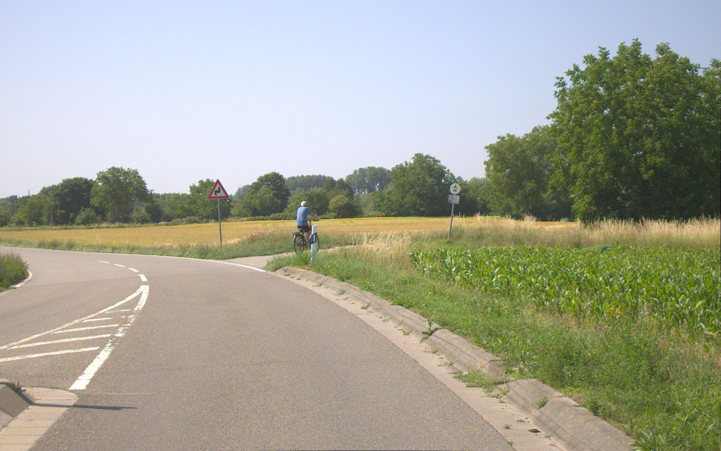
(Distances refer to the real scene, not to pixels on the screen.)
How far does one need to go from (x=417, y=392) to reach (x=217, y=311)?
889cm

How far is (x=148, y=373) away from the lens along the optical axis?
1178 centimetres

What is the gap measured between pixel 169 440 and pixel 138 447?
348mm

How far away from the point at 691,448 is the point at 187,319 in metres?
11.7

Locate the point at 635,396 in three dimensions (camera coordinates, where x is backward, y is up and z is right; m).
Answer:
(-9.11, -1.23, 1.97)

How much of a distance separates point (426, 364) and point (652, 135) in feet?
192

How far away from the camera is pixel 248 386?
1093 cm

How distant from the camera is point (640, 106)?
66659 millimetres

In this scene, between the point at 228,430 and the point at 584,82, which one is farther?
the point at 584,82

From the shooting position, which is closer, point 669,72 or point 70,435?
point 70,435

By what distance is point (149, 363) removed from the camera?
12.6 m

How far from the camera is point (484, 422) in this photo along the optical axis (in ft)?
30.0

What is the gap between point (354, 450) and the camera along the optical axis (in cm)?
815

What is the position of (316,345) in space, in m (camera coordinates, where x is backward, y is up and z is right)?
(-14.10, -1.36, -0.46)

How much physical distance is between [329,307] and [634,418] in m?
11.7

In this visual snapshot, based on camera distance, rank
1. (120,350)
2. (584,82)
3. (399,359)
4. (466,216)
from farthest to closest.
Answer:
(584,82), (466,216), (120,350), (399,359)

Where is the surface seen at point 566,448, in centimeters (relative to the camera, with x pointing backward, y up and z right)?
(-820, -144, 133)

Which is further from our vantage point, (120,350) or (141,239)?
(141,239)

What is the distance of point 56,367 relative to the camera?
12.3 m

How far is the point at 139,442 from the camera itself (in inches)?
328

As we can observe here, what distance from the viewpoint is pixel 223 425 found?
893 cm

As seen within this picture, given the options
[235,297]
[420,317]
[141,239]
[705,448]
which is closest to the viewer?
[705,448]

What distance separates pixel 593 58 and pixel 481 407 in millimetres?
63622
